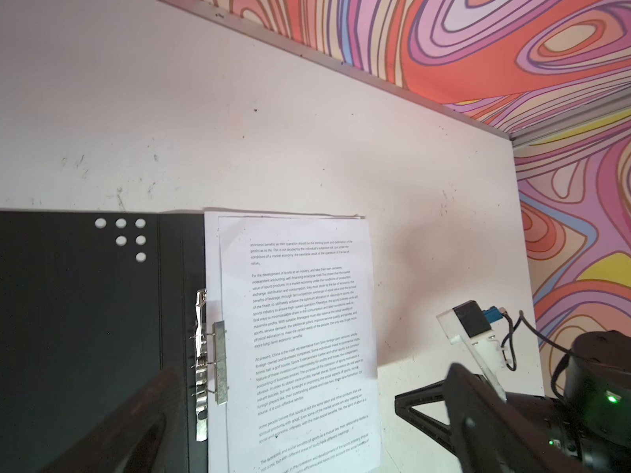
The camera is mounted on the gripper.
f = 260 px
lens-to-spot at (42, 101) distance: 217 mm
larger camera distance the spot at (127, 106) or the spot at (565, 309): The spot at (565, 309)
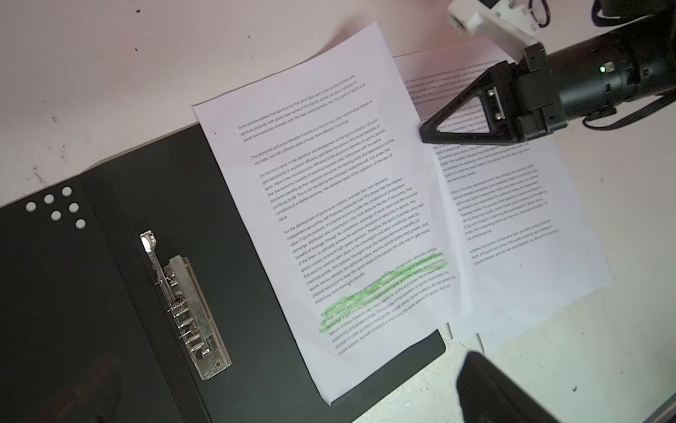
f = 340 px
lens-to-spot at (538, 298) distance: 438 mm
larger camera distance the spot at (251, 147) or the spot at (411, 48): The spot at (411, 48)
